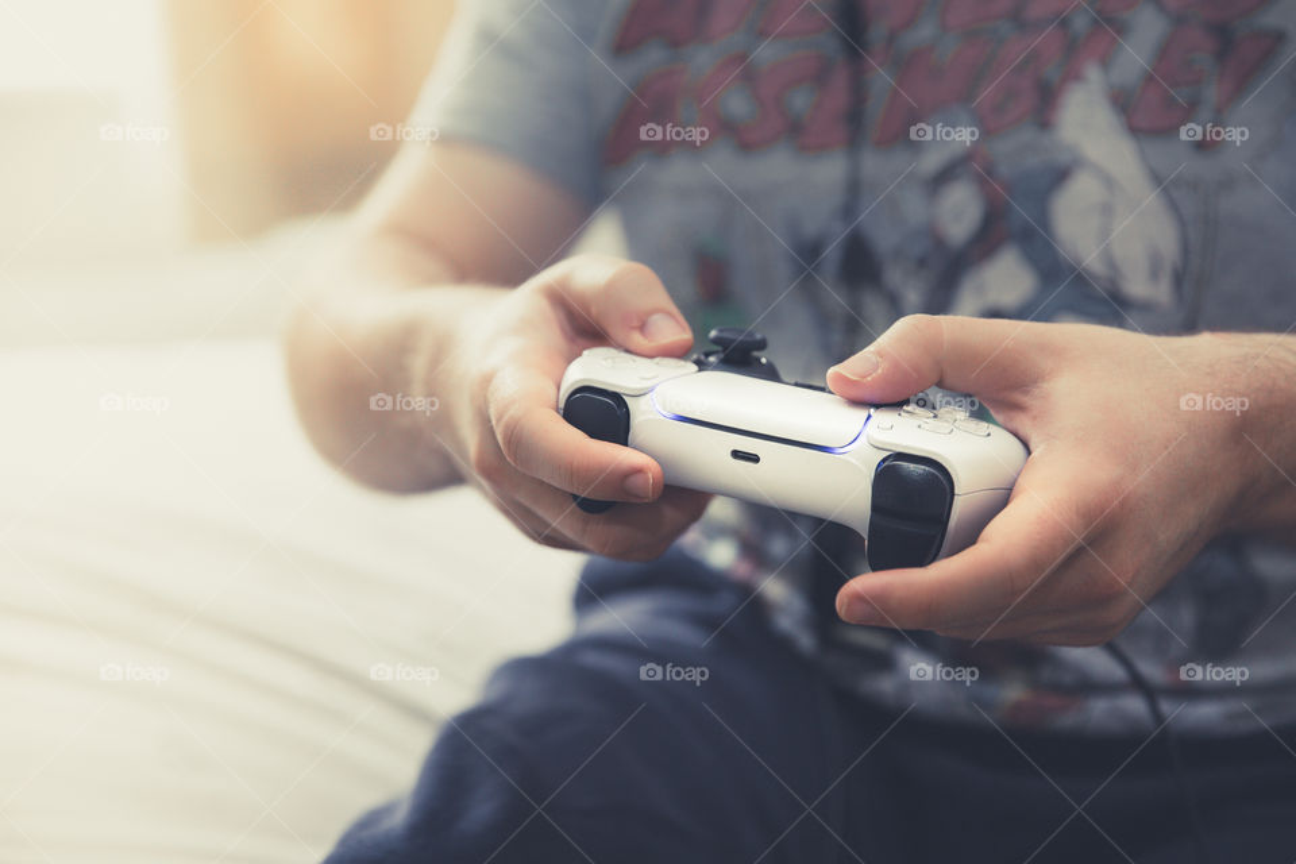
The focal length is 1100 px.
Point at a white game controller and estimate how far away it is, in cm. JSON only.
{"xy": [798, 446], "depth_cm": 35.5}
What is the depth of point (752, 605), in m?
0.527
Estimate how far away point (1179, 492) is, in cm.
37.7
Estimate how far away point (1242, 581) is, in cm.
47.6
